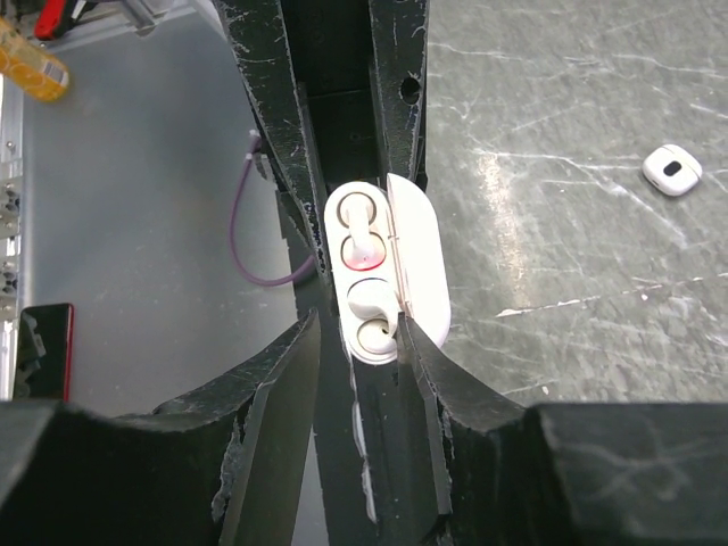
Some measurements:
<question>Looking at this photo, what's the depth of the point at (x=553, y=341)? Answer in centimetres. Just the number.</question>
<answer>47</answer>
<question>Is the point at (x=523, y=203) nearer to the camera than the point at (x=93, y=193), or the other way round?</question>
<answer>point at (x=523, y=203)</answer>
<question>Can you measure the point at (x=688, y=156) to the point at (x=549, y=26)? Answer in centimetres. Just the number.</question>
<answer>23</answer>
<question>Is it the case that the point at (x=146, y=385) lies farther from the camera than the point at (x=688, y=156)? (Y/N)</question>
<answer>Y</answer>
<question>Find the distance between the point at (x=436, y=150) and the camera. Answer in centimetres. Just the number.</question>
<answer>54</answer>
